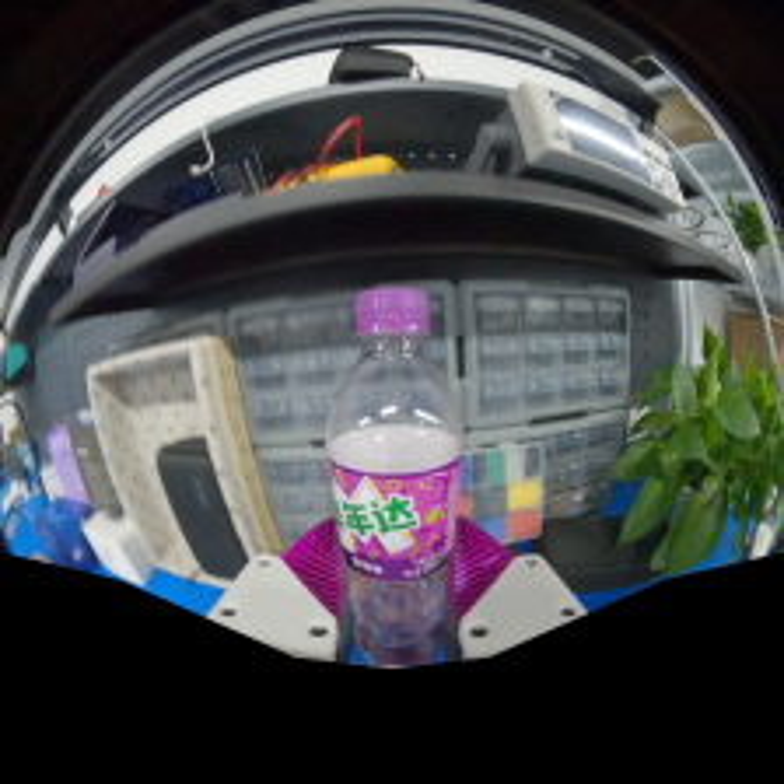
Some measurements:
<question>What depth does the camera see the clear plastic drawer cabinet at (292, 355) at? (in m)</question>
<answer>Estimated at 0.351 m.</answer>
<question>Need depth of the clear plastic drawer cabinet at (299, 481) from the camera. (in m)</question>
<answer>The clear plastic drawer cabinet at (299, 481) sits about 0.390 m away.</answer>
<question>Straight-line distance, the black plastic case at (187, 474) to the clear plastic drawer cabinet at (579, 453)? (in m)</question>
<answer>Looks like 0.531 m.</answer>
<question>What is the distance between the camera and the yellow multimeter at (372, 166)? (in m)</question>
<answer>The depth is 0.225 m.</answer>
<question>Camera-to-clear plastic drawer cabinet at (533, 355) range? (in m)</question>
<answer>0.361 m from the camera.</answer>
